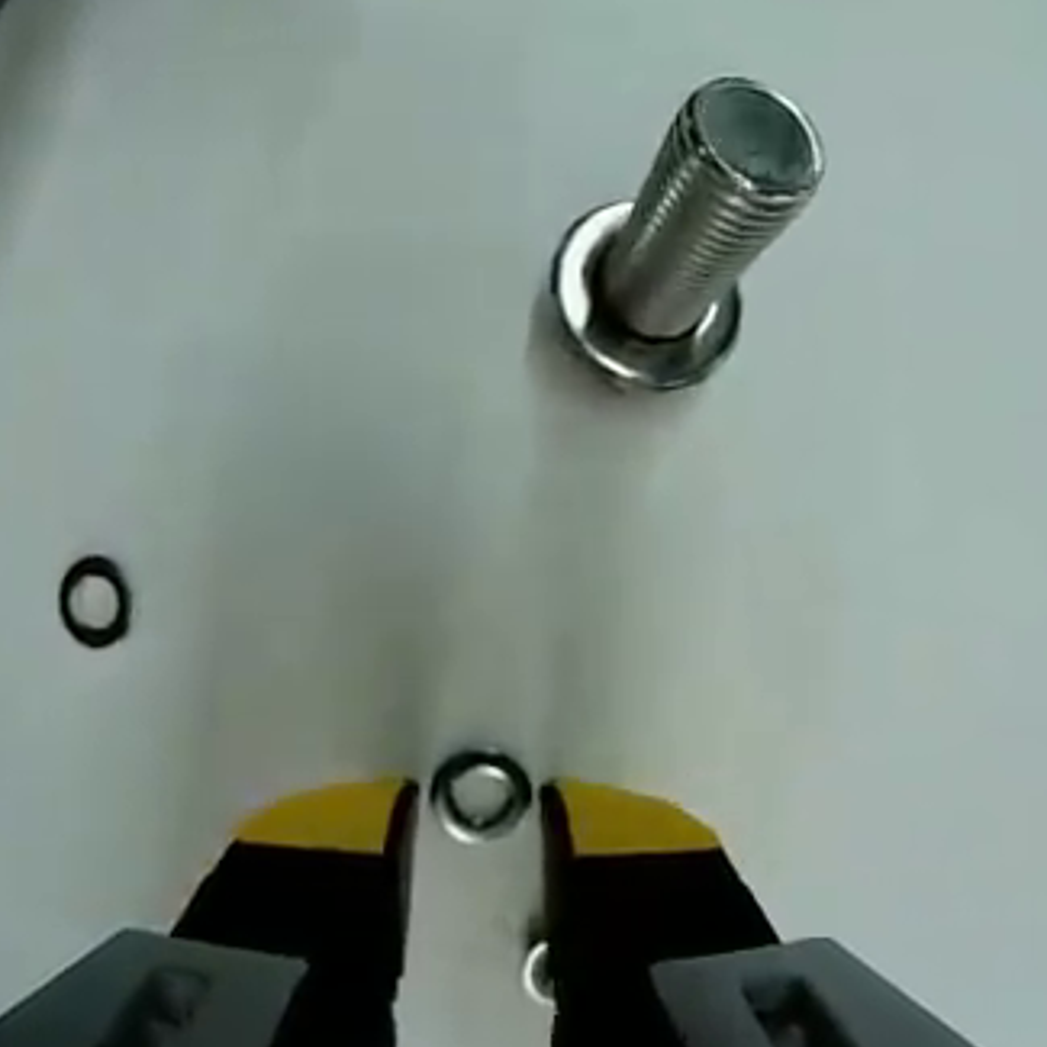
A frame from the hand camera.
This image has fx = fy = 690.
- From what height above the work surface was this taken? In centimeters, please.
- 12.9 cm
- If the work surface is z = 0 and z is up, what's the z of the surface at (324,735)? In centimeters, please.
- 0.0 cm
